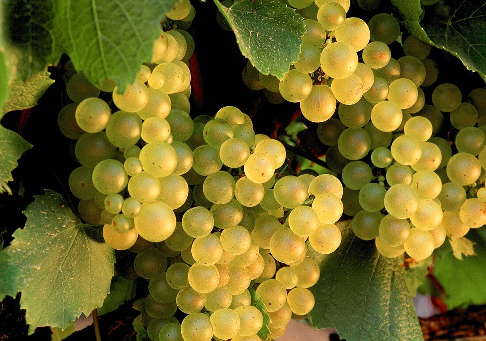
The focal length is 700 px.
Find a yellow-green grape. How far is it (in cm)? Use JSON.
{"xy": [155, 222], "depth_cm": 27.2}
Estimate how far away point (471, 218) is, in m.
0.339
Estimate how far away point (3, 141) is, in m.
0.268
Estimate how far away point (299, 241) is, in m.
0.301
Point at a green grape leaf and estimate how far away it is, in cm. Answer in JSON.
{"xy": [59, 264], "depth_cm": 28.5}
